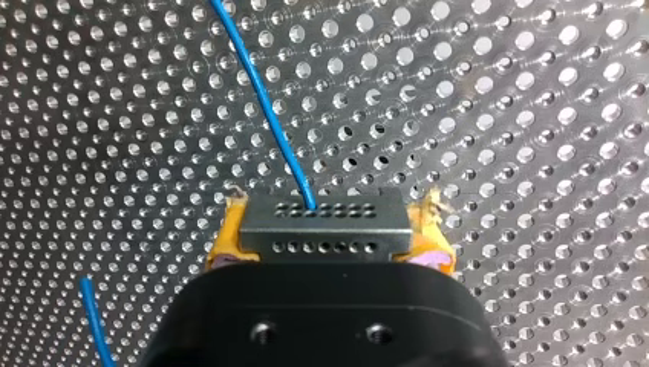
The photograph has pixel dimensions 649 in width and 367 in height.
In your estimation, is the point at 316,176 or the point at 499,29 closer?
the point at 499,29

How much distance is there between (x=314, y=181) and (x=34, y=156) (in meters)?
0.241

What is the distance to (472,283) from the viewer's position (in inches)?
11.51

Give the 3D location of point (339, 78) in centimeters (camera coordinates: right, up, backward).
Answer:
(0.9, 6.4, -26.7)

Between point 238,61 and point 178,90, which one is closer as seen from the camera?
point 238,61

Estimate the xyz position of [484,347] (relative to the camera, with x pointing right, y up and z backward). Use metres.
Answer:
(0.026, -0.025, -0.074)

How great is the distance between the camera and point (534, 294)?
282 mm

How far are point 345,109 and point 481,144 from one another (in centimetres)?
8.0

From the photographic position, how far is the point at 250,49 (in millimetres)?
277

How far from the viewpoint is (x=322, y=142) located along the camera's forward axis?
0.287 meters

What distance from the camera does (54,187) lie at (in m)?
0.375

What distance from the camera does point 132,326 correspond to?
415mm

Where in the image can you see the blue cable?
(264, 100)

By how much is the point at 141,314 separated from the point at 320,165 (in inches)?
8.98

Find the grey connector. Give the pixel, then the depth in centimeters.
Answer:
(325, 216), 12.0 centimeters

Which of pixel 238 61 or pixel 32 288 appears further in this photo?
pixel 32 288

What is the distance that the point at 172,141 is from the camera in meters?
0.321

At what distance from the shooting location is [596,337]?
280 mm

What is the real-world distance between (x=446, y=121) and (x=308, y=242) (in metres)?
0.167
